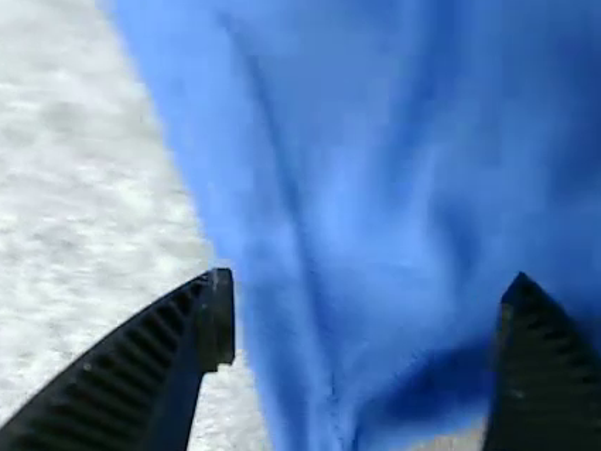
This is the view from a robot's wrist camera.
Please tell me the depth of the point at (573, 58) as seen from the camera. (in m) 0.125 meters
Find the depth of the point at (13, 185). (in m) 0.140 meters
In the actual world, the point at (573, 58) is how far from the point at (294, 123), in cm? 5.5 centimeters
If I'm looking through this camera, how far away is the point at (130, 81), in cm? 12.7 centimeters
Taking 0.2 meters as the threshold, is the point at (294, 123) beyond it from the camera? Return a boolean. false
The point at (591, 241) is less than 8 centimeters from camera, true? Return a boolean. false
